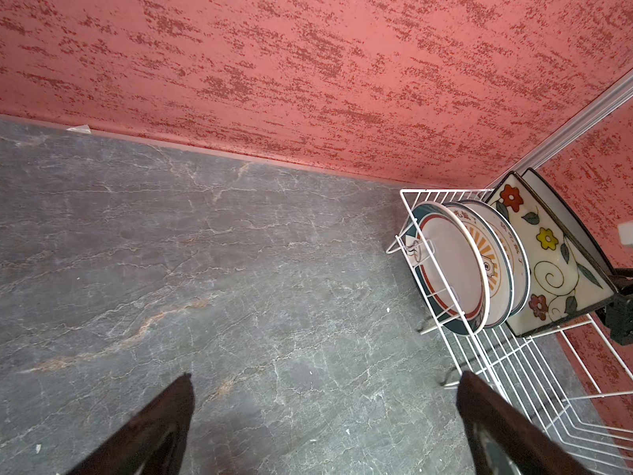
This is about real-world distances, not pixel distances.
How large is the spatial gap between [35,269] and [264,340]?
10.27 inches

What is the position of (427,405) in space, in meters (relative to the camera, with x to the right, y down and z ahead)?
(0.167, 0.235, 0.396)

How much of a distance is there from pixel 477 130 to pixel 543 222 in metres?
0.274

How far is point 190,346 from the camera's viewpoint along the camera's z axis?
0.322 meters

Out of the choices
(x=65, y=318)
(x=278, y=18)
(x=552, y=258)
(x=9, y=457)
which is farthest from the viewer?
(x=552, y=258)

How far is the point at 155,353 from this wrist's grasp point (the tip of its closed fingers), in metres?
0.288

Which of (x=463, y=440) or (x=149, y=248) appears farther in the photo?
(x=463, y=440)

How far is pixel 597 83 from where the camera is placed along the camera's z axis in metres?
0.534

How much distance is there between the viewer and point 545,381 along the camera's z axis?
508mm

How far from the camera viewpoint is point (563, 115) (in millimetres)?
599

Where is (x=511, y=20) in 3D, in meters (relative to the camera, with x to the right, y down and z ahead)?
(0.294, -0.306, 0.391)

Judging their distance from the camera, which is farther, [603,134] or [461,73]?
[603,134]

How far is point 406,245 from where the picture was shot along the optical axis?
0.500 m

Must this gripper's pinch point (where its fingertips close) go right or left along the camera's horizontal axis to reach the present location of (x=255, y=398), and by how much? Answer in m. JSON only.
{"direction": "left", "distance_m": 0.074}

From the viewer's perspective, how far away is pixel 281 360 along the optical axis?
1.153 ft

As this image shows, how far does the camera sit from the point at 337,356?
1.254 ft

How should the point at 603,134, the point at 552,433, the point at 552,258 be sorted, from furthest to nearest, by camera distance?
the point at 603,134
the point at 552,433
the point at 552,258

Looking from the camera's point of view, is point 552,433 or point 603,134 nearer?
point 552,433

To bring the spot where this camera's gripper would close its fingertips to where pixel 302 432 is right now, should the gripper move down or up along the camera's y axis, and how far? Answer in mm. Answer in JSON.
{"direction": "down", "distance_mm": 167}

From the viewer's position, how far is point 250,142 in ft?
1.660

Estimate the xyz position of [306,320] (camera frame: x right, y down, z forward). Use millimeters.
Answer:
(-14, 113, 392)

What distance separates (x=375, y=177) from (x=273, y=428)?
0.501m

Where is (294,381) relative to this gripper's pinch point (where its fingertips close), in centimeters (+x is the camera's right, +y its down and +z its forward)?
(-3.0, 12.3, 25.1)

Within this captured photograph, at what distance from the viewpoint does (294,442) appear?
0.314 m

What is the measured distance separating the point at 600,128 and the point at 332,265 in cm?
69.2

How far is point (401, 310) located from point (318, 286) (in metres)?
0.158

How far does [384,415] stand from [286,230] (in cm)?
29.4
